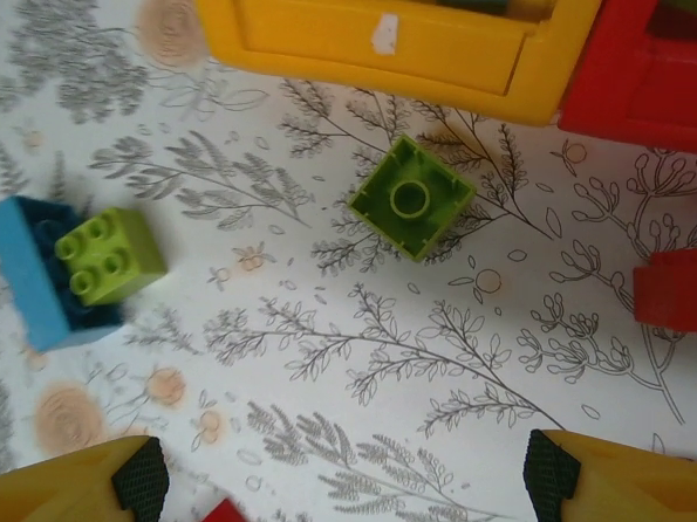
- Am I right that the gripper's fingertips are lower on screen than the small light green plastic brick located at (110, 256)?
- yes
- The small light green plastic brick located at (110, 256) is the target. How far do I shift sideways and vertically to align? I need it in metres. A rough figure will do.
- left 0.09 meters / up 0.00 meters
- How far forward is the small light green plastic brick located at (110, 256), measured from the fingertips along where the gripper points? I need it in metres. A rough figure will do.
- 0.10 meters
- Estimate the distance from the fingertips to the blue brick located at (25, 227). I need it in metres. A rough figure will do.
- 0.17 meters
